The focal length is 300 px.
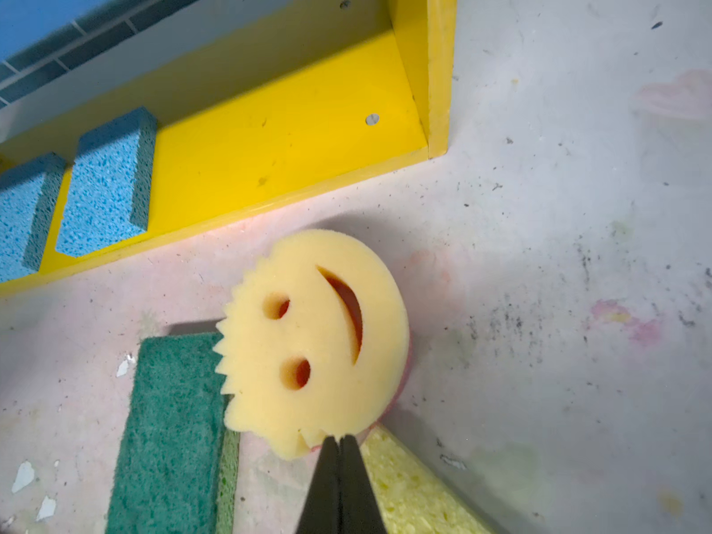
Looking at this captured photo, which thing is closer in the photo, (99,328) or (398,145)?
(398,145)

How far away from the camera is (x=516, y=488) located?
0.456 feet

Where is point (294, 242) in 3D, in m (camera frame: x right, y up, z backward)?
(-0.035, 0.012, -0.167)

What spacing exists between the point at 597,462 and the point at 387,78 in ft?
0.794

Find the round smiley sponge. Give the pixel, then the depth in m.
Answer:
(313, 337), 0.146 m

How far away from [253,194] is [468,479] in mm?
210

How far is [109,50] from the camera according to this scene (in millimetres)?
381

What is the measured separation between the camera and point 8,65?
40.4cm

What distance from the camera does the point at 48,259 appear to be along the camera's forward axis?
0.253 meters

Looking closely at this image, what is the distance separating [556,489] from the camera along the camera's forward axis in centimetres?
13.6

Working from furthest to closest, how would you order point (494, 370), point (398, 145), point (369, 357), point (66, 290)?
point (66, 290), point (398, 145), point (494, 370), point (369, 357)

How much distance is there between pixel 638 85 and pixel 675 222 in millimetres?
86

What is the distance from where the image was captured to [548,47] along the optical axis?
22.0 cm

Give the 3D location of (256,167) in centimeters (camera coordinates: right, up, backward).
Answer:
(-7.7, 7.1, -22.9)

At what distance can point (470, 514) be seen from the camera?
0.417ft

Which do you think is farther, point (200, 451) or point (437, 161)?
point (437, 161)

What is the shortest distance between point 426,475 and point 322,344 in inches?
2.82

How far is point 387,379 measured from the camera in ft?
0.432
